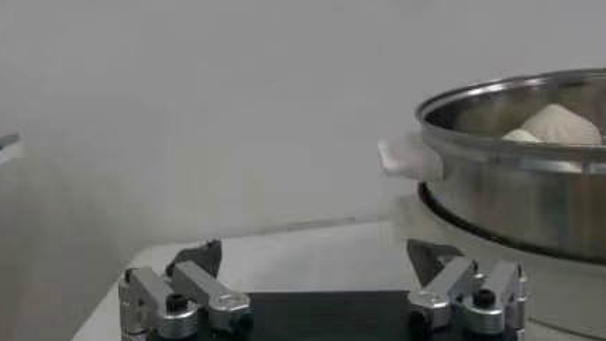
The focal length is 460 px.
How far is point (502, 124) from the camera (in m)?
0.48
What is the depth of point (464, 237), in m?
0.34
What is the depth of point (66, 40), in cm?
69.4
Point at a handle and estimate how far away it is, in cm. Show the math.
Location: (410, 161)
Endpoints: (379, 157), (440, 157)
Span in the image = 440 - 379 = 61 px
Physical span ≈ 4.9 cm
Depth = focal length × physical span / span in the image = 460 × 4.9 / 61 = 37.0 cm
